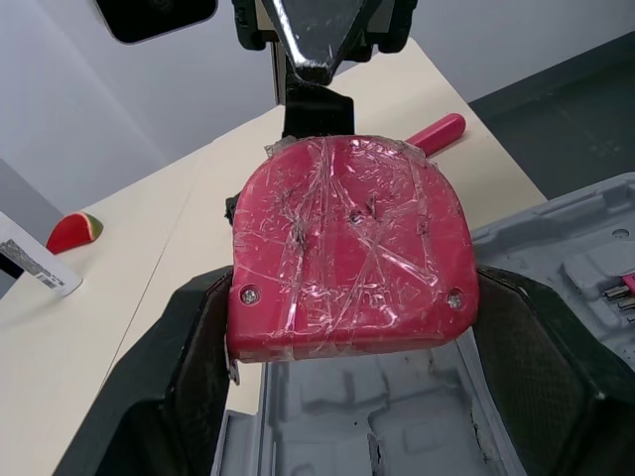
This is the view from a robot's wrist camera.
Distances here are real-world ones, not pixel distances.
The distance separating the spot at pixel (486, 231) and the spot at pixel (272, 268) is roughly eighteen centimetres.
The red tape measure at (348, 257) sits nine centimetres from the camera.
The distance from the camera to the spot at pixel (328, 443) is nineteen centimetres.
